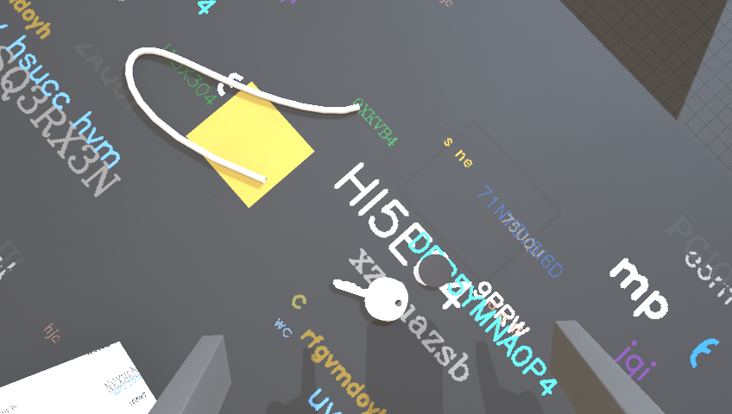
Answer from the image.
1. Give me the range from the camera to the key near (380,297). (Unit: millimetres) Format: JSON
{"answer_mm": 258}
2. How far into the scene is the spot at (428,231), counting from the camera in millimetres? Format: JSON
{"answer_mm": 265}
3. Is the spot at (702,55) farther from the camera than the coin near (435,270), or is it the other way around? Format: JSON
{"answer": "spot at (702,55)"}
4. At what distance from the camera does the spot at (95,90) appear in millimetres? Format: JSON
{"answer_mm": 269}
5. Less than 100 mm from the camera: is that where the spot at (575,184) is? Format: JSON
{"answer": false}
6. How far back from the lens is the spot at (728,202) in millimetres? Format: JSON
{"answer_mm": 271}
7. What's the straight distance from the key near (380,297) over to the coin near (435,270) in millimetres? Format: JSON
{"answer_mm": 37}
